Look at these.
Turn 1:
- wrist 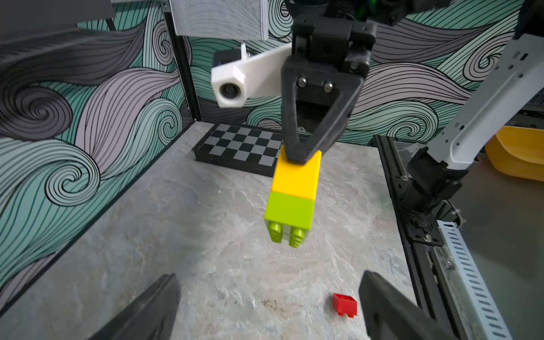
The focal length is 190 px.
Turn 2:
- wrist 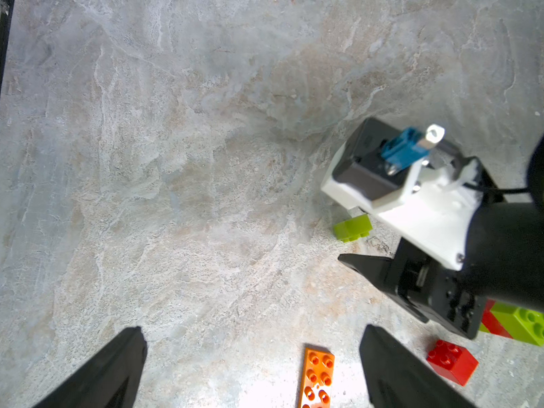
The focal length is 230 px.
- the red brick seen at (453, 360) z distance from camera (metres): 0.270
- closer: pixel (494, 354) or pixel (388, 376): pixel (388, 376)
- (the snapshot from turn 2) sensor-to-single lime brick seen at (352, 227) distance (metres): 0.287
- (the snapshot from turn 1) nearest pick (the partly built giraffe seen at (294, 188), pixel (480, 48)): partly built giraffe seen at (294, 188)
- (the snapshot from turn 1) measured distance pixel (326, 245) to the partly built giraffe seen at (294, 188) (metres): 0.324
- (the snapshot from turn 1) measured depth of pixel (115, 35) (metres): 0.480
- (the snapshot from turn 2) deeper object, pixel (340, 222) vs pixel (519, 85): pixel (519, 85)
